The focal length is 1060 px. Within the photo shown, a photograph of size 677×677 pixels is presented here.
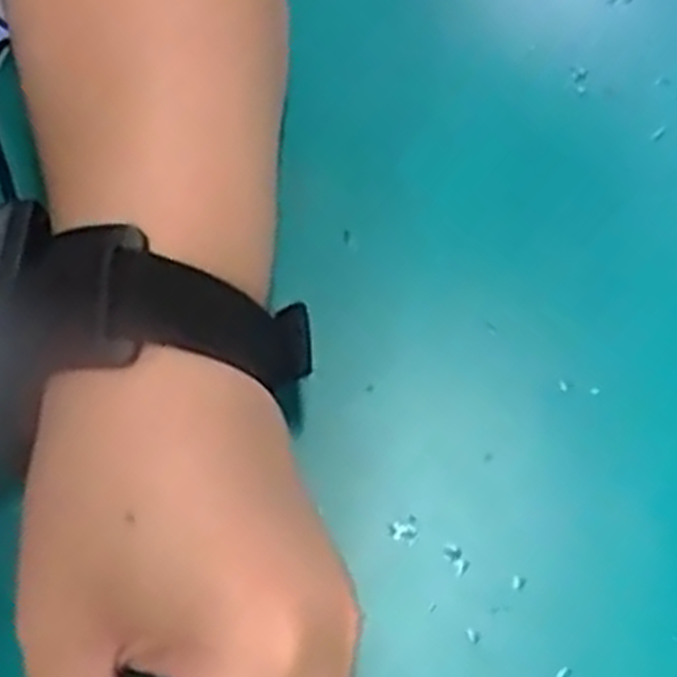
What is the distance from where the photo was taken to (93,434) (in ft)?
0.785

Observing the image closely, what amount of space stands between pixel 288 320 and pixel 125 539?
0.267 feet

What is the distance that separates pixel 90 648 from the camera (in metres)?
0.231

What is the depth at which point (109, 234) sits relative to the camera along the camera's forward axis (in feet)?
0.828

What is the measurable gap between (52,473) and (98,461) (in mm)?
14

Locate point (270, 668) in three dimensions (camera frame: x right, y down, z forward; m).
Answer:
(-0.014, 0.066, 0.213)

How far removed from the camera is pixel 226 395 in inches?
10.05

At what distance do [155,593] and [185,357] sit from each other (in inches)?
2.24

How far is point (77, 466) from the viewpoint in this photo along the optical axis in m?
0.239

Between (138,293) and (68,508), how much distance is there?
2.04 inches

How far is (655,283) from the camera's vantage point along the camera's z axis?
474mm

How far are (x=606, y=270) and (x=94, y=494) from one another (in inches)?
12.64

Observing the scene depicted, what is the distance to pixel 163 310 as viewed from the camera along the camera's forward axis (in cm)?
25.3

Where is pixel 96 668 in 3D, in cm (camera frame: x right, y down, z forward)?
(-5.3, 7.2, 23.2)

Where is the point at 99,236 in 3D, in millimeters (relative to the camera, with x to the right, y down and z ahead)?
(-57, -24, 254)

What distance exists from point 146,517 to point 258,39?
141 mm

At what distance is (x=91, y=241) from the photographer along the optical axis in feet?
0.835

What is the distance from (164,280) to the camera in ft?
0.829
